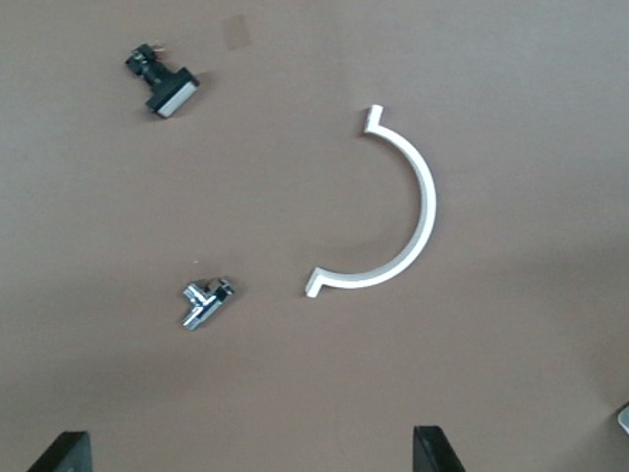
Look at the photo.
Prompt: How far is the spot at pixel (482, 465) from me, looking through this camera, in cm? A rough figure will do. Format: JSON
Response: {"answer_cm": 60}

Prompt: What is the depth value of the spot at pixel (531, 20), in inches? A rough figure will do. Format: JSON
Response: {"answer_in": 21}

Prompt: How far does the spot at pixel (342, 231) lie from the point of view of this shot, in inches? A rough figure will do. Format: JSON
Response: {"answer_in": 22}

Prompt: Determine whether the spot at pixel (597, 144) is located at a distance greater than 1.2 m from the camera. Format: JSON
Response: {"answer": false}

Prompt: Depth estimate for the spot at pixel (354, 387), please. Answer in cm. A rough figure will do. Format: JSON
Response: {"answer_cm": 58}

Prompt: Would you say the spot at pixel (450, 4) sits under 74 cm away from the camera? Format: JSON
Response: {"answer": true}

